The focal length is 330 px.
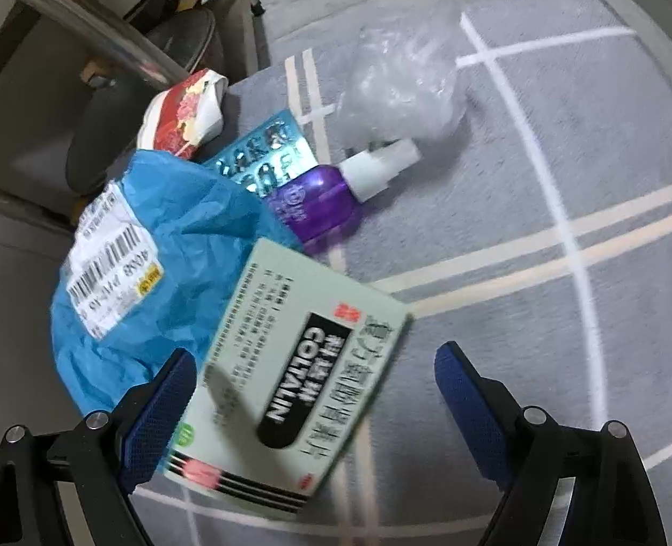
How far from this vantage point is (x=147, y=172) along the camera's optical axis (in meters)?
0.131

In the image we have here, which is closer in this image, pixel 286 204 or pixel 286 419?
pixel 286 419

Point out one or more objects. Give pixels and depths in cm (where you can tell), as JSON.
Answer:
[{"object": "crumpled blue mailer bag", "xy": [167, 283], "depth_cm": 13.9}, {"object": "shiny blue blister pack", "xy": [263, 160], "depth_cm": 19.3}, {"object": "clear plastic bag", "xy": [403, 85]}, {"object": "pale green carton", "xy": [295, 385], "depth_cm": 13.1}, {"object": "purple bottle", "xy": [322, 208], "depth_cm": 15.5}]

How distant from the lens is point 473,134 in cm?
15.5

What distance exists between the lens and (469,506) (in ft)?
0.394

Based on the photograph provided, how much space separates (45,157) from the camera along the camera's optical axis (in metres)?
0.418

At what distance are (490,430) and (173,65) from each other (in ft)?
1.131

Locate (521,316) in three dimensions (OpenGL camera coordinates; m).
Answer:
(0.084, -0.020, -0.132)

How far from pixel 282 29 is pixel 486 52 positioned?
0.618 m

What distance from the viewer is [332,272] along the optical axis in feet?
0.430

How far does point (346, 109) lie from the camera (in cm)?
14.2

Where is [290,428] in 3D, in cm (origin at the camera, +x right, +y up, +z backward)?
(-1.9, -6.8, -13.2)

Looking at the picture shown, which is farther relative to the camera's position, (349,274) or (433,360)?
(349,274)

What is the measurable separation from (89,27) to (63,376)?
267 millimetres

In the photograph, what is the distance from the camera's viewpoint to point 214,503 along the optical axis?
0.167 m

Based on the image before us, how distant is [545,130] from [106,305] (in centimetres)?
25.0

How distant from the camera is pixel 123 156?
0.932 ft

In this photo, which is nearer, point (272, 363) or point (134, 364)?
point (272, 363)
